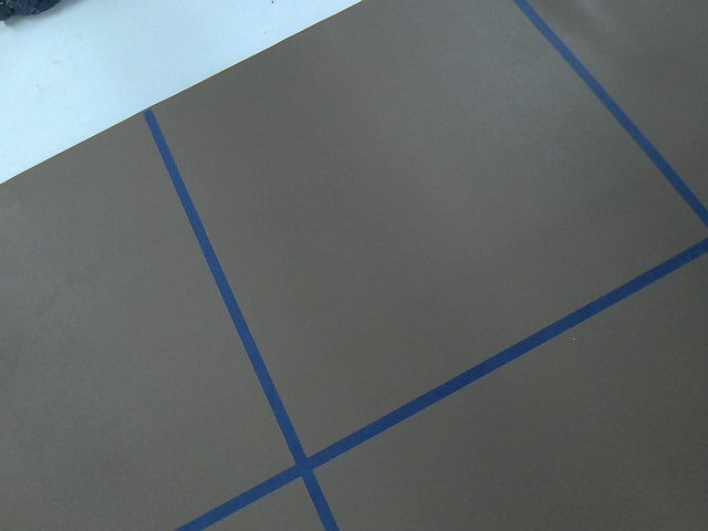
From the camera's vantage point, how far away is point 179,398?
0.447m

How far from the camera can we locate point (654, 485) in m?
0.385

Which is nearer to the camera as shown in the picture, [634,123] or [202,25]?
[634,123]

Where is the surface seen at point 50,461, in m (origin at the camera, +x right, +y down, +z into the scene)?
(-0.262, 0.167, 0.442)

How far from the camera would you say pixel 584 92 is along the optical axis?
19.52 inches

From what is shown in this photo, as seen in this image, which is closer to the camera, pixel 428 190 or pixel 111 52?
pixel 428 190

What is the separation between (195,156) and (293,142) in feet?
0.336

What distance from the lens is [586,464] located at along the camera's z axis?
394 mm

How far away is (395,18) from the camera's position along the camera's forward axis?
0.550 meters

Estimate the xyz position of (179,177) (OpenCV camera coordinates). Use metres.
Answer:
(-0.176, -0.092, 0.518)

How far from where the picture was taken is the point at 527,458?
401 mm

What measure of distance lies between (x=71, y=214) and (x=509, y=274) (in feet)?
1.415

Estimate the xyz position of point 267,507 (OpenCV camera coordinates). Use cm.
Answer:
(-7.0, 19.1, 41.1)

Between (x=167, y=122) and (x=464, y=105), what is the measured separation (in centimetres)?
30.7

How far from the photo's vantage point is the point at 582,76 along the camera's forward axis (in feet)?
1.645

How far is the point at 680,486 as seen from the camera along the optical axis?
1.254 ft

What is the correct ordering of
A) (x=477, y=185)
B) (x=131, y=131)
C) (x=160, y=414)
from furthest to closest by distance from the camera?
(x=131, y=131), (x=477, y=185), (x=160, y=414)

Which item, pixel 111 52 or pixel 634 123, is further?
pixel 111 52

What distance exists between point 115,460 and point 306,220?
0.266 meters

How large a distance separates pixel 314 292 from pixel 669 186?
0.330m

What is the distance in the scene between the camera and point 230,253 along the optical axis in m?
0.485

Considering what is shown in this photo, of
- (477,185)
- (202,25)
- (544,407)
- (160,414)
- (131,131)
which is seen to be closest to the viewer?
(544,407)

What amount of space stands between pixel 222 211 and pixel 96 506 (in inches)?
10.91
